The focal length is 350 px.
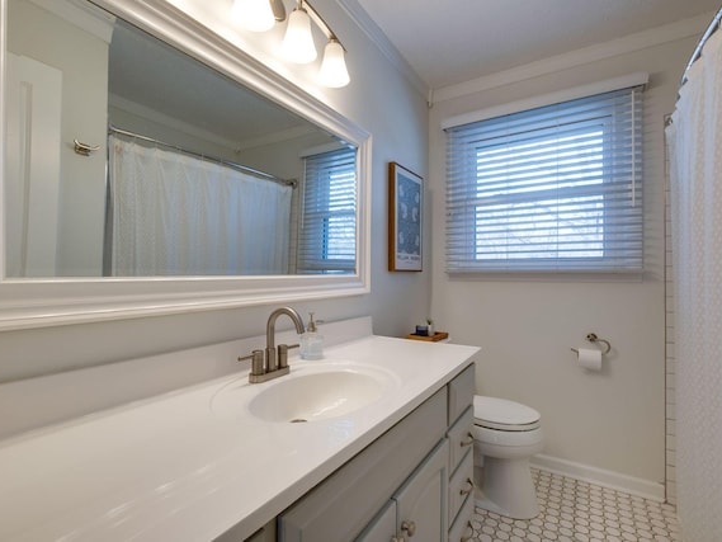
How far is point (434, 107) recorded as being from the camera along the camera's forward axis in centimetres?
231

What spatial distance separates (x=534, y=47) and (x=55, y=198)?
2209mm

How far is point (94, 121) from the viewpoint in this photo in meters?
0.72

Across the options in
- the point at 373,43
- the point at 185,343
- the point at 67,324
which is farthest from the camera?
the point at 373,43

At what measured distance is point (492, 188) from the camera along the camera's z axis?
212 centimetres

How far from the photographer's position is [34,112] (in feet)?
2.04

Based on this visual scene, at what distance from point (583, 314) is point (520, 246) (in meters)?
0.47

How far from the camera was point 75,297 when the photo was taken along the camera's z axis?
0.66m

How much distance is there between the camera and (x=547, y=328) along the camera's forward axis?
1.99 metres

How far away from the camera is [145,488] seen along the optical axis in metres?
0.45

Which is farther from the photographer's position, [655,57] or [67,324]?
[655,57]

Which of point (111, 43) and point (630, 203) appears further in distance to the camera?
point (630, 203)

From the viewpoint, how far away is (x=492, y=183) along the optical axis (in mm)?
2119

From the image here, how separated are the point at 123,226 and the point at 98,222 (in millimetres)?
54

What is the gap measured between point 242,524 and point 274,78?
3.82 feet

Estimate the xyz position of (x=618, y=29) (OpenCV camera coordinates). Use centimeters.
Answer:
(126, -118, 176)

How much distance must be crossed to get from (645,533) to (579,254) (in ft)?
4.10

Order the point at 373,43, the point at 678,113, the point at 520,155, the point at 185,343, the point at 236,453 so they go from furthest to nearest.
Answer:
the point at 520,155 → the point at 373,43 → the point at 678,113 → the point at 185,343 → the point at 236,453

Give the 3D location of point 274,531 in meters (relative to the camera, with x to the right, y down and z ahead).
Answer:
(-0.12, 0.36, 0.47)

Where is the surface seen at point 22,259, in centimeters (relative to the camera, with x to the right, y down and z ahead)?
(-62, -2, 61)

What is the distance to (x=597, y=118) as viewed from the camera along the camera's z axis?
1860mm

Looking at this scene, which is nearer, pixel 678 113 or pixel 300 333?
pixel 300 333

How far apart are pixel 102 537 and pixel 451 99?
98.4 inches
